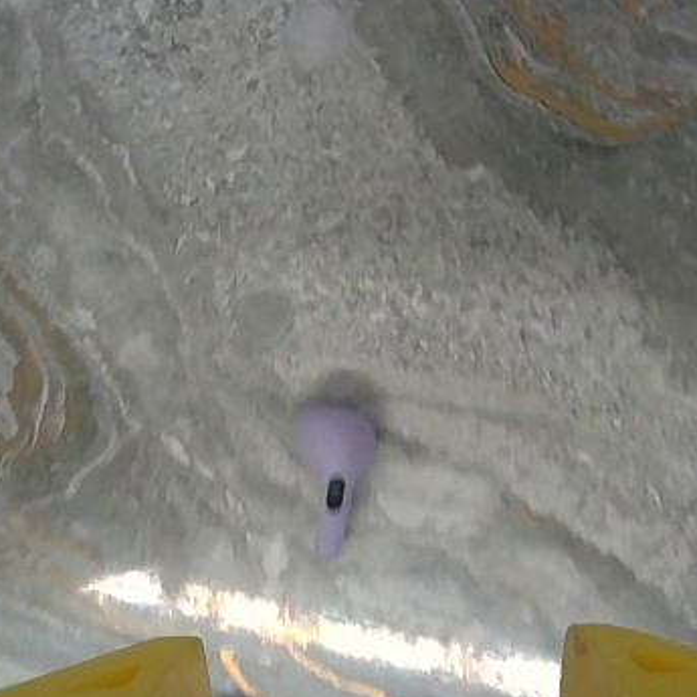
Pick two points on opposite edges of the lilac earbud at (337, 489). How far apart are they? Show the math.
Real size ≈ 3.0 cm
Opposite edges: (337, 405), (337, 552)
Size in the image = 552 - 405 = 147 px
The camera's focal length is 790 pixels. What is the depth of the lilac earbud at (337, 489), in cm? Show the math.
Depth = focal length · real size / size in the image = 790 · 3.0 / 147 = 16.1 cm
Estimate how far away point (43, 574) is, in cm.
18.2
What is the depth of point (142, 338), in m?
0.166
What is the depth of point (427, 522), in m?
0.162
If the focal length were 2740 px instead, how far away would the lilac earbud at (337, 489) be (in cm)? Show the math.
Depth = focal length · real size / size in the image = 2740 · 3.0 / 147 = 55.9 cm
